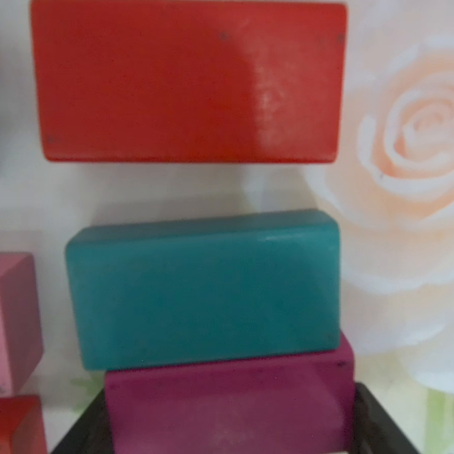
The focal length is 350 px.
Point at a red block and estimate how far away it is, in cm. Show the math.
Position in the image: (182, 81)
Edge pixels: (36, 78), (341, 83)
Size in the image = sqrt((341 - 36)^2 + (83 - 78)^2) = 305 px
Real size: about 6.2 cm
Distance from the camera = focal length * real size / size in the image = 350 * 6.2 / 305 = 7.1 cm
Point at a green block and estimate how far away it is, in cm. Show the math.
Position in the image: (202, 290)
Edge pixels: (72, 300), (339, 279)
Size in the image = sqrt((339 - 72)^2 + (300 - 279)^2) = 268 px
Real size: about 6.1 cm
Distance from the camera = focal length * real size / size in the image = 350 * 6.1 / 268 = 8.0 cm
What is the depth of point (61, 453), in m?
0.071
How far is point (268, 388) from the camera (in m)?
0.083
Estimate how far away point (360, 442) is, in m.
0.085
